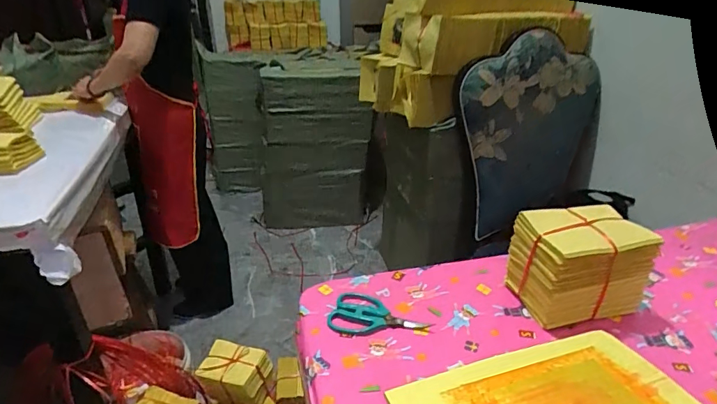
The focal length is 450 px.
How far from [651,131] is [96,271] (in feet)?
5.21

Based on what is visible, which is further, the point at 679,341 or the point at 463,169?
the point at 463,169

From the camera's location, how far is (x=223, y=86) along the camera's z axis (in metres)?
2.62

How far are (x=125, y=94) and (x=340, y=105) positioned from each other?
92.3cm

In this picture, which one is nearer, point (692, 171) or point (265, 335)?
point (692, 171)

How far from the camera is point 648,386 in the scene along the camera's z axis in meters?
0.37

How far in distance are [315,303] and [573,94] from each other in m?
0.98

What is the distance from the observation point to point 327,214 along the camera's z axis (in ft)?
7.96

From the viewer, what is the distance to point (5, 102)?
51.64 inches

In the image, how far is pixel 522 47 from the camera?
3.793 feet

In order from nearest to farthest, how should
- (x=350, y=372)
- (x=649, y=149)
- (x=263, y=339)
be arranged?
1. (x=350, y=372)
2. (x=649, y=149)
3. (x=263, y=339)

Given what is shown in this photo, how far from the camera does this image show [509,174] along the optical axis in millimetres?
1340

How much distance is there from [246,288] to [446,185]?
0.99m

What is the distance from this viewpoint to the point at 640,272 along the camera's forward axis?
63.4cm

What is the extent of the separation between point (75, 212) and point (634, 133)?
5.262 ft

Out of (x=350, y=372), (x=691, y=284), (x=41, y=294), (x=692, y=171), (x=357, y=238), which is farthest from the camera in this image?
(x=357, y=238)

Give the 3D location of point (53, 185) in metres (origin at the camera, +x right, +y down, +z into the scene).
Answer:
(-0.858, -0.047, 1.275)

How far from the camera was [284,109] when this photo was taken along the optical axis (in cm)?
211.6

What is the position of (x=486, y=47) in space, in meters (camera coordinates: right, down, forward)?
(0.348, -0.422, 1.238)

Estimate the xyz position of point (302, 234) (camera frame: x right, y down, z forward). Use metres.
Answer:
(-0.278, 0.158, 2.228)

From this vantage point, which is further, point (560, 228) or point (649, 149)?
point (649, 149)

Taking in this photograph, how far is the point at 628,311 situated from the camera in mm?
680

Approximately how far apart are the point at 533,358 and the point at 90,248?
1174 millimetres
